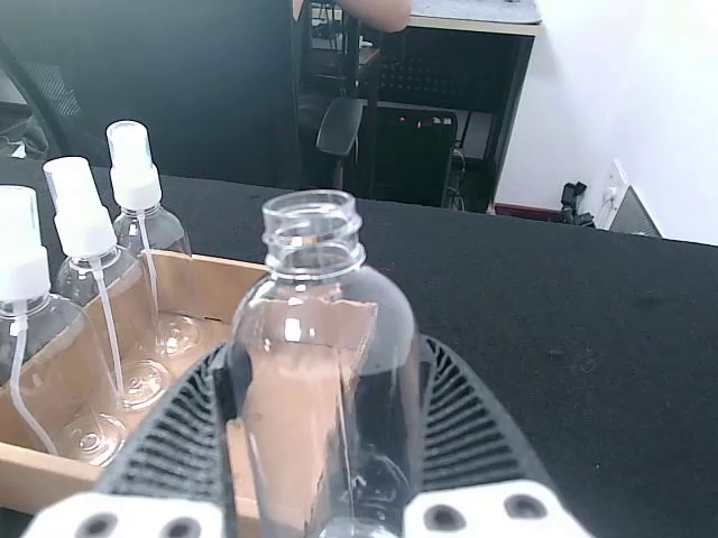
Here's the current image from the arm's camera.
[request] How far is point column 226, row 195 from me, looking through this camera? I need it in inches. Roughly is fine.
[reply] ~20 inches
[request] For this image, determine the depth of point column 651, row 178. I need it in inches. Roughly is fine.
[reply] ~46 inches
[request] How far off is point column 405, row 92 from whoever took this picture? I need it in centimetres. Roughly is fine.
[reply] ~166 centimetres
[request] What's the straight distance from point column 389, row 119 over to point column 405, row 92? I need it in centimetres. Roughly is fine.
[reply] ~14 centimetres
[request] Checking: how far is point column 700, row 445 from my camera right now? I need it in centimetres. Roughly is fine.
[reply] ~28 centimetres
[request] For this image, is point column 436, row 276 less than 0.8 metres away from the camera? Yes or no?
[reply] yes
